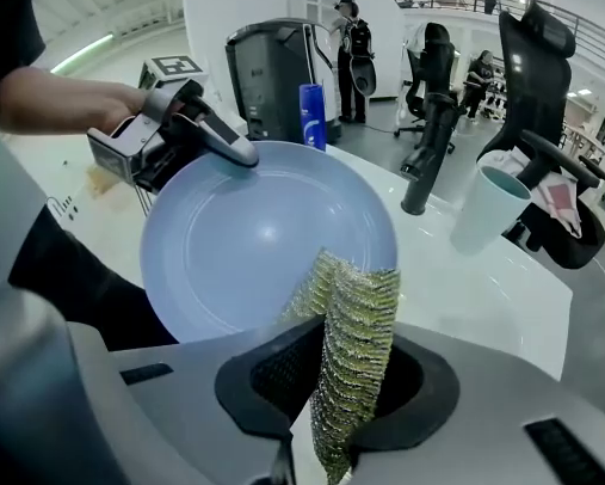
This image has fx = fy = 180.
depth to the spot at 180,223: 19.0 centimetres
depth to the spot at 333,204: 22.3 centimetres
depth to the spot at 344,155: 41.9 centimetres
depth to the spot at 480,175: 14.2 centimetres
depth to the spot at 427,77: 89.7 centimetres
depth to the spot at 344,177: 21.7 centimetres
